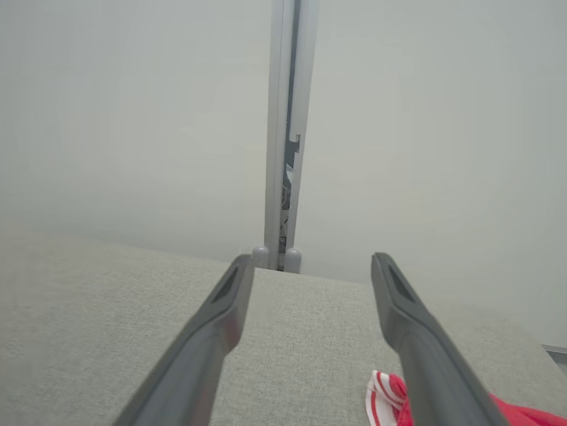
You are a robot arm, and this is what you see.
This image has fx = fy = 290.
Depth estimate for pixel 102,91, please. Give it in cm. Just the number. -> 60.3
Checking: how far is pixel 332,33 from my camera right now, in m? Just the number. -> 0.508
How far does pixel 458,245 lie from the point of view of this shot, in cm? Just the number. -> 58.0
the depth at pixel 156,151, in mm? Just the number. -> 630
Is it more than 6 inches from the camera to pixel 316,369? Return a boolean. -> true
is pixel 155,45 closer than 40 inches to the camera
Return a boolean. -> true
